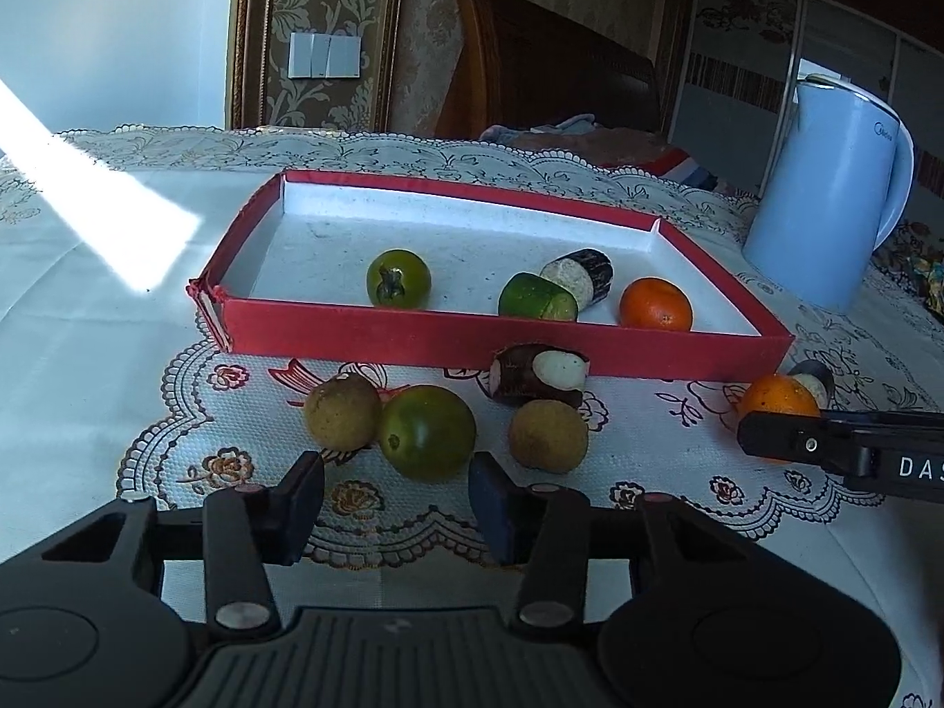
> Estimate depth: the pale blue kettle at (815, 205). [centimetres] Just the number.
37.1
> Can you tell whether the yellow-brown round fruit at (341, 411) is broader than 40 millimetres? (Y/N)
N
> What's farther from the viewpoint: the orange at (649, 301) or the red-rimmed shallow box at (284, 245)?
red-rimmed shallow box
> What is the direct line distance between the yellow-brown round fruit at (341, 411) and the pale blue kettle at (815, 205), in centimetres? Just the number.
49.8
